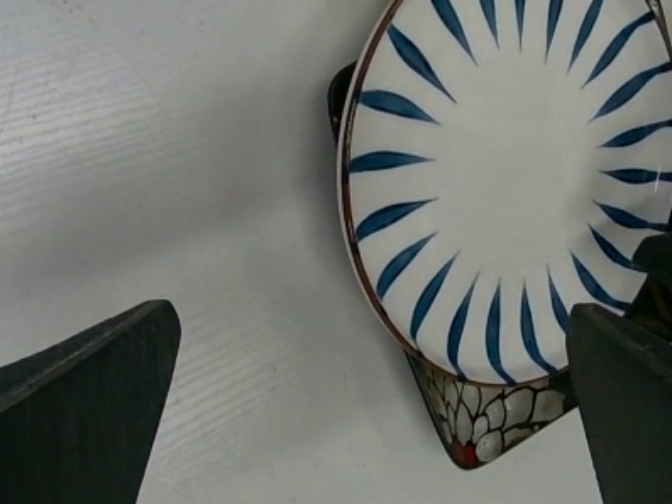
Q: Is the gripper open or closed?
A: The gripper is open, with its two dark fingers spread wide apart.
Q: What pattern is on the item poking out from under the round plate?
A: It has pale, petal-like shapes with dark outlines and a spot of red near the corner.
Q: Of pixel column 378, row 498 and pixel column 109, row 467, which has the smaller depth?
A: Pixel column 109, row 467
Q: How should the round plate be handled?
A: Grip it gently by the rim and keep it level, since it looks like breakable ceramic and is resting on top of something else.
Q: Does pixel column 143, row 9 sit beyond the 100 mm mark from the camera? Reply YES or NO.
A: YES
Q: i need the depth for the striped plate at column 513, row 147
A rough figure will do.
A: Roughly 299 mm
